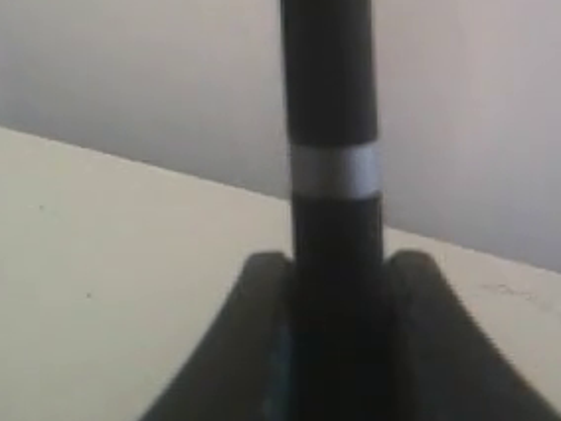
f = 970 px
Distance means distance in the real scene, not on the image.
- Checking: how far is point [423, 224] from point [309, 151]?
- About 59.2 centimetres.
- does the camera sit more than 200 centimetres from point [423, 224]
- No.
- Identify whichever of point [356, 285] and point [271, 149] lies farther from the camera.
- Point [271, 149].
